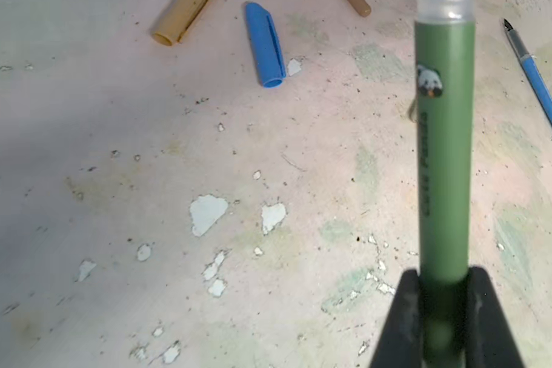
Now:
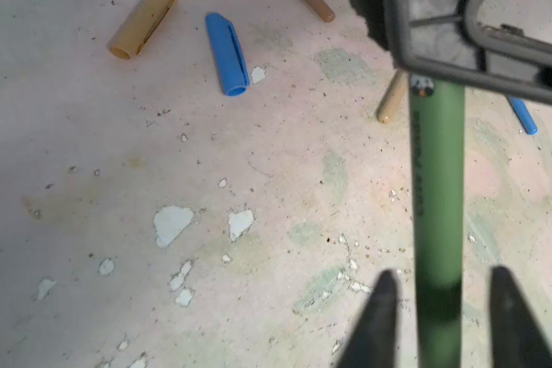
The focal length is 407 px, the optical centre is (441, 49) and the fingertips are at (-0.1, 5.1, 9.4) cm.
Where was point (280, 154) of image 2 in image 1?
[314, 149]
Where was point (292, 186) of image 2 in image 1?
[324, 182]
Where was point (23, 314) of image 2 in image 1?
[64, 294]
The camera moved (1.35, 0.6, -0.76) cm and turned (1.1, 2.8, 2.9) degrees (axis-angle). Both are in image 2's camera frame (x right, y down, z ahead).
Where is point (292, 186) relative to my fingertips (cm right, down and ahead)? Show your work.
Same point in image 1: (324, 182)
Lens distortion: small, but non-square pixels can throw off triangulation
Estimated depth ≈ 27.4 cm
Right of the camera ≈ -9.9 cm
Down from the camera ≈ 8.5 cm
From the fingertips = (right, down, depth) − fingertips = (-9.9, 8.5, 27.4) − (-0.1, 5.1, 9.4) = (-9.8, 3.4, 18.0) cm
Between the fingers? no
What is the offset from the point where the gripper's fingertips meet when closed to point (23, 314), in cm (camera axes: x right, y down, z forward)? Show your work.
Same point in image 1: (64, 294)
Lens distortion: small
Corrected for the turn = (64, 294) rotated by (-1.1, -2.8, -2.9) degrees = (34, 338)
Shift in y = 338 − 314 = 24 px
Pixels from centre = 338 − 49 = 289 px
Depth = (focal length × move down − pixels from centre × move ahead) / shift = (407 × 0.6 − 289 × (-0.76)) / 24 = (244.2 − (-219.64)) / 24 = 463.84 / 24 = 19.3 cm
Right of the camera ≈ -19.9 cm
Down from the camera ≈ 11.7 cm
From the fingertips = (right, down, depth) − fingertips = (-19.9, 11.7, 19.3) − (-0.1, 5.1, 9.4) = (-19.8, 6.6, 9.9) cm
Between the fingers? no
